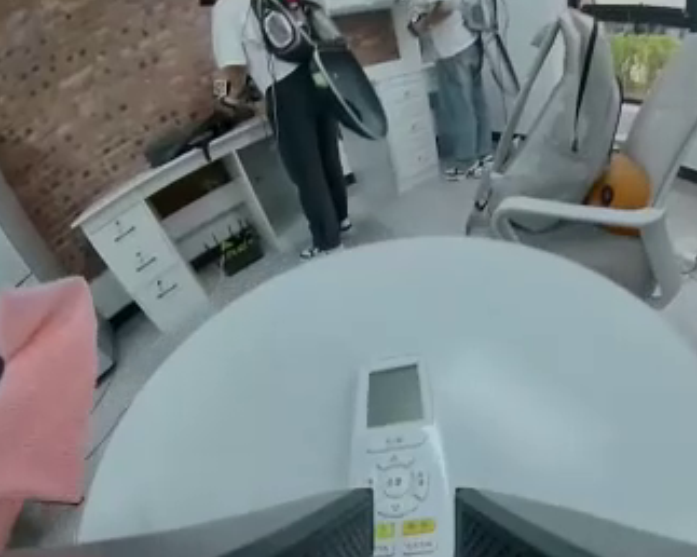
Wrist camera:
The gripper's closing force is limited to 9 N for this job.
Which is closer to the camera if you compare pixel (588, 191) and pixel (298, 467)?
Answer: pixel (298, 467)
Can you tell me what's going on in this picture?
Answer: A gripper is held over a white round table with a remote control on it, in an office-like room with a brick-patterned wall, desks, a chair holding a bag, and people standing in the background.
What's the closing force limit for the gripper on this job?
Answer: The gripper's closing force is limited to 9 N.
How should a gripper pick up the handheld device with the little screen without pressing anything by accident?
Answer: Grip its side edges gently, avoiding the buttons.
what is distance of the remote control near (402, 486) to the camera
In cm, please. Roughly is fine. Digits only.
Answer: 14
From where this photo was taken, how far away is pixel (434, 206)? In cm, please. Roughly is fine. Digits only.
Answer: 201
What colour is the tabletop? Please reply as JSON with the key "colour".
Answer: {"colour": "white"}
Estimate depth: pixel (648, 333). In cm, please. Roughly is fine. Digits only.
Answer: 16
